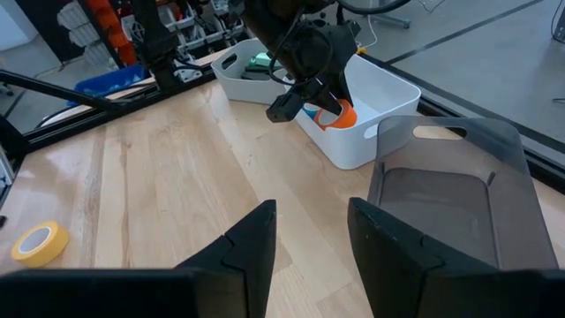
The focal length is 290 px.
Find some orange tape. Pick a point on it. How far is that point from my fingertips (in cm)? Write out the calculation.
Where the fingertips would meet: at (310, 208), depth: about 10.9 cm
Orange tape: at (327, 119), depth: about 40.7 cm
Forward = object depth - fingertip depth = 40.7 - 10.9 = 29.8 cm
Right of the fingertips: about 5.3 cm
Down from the fingertips: about -7.6 cm
Straight-line distance = sqrt(forward^2 + right^2 + down^2) = sqrt(29.8^2 + 5.3^2 + (-7.6)^2) = 31.2 cm
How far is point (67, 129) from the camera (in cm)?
66.3
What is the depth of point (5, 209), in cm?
51.2
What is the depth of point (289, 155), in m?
0.464
